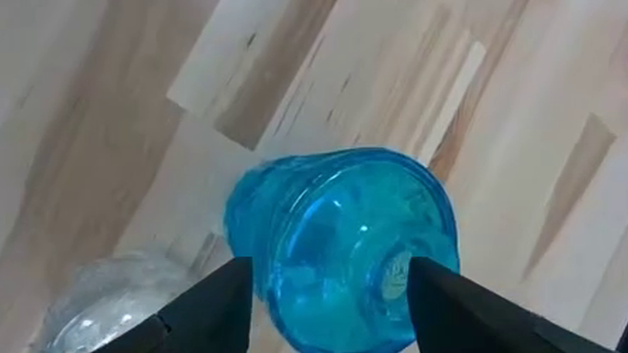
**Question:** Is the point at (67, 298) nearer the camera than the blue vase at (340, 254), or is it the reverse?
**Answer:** blue vase at (340, 254)

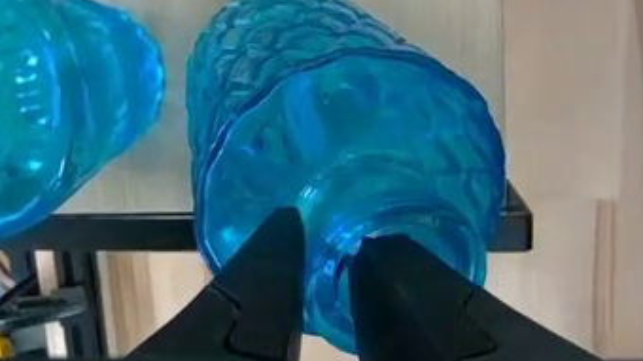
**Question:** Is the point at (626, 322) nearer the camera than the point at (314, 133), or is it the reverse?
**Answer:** point at (314, 133)

